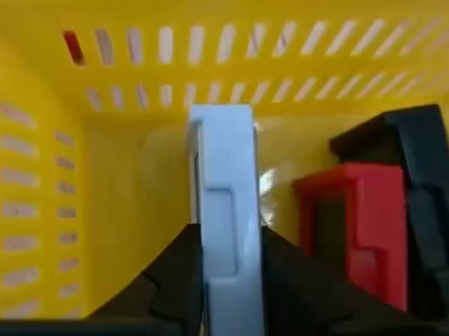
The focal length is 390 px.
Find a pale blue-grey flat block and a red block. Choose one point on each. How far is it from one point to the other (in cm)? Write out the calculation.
Pale blue-grey flat block: at (226, 199), depth ≈ 8.9 cm
Red block: at (353, 240), depth ≈ 9.0 cm
Offset in the image plane ≈ 3.1 cm
Depth offset = 9.0 - 8.9 = 0.1 cm
Total distance = √(offset in the image plane² + depth offset²) = √(3.1² + 0.1²) = 3.1 cm
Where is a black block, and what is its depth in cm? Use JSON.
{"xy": [418, 215], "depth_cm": 9.5}
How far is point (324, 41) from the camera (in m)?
0.092
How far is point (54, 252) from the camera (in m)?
0.098
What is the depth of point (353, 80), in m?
0.113
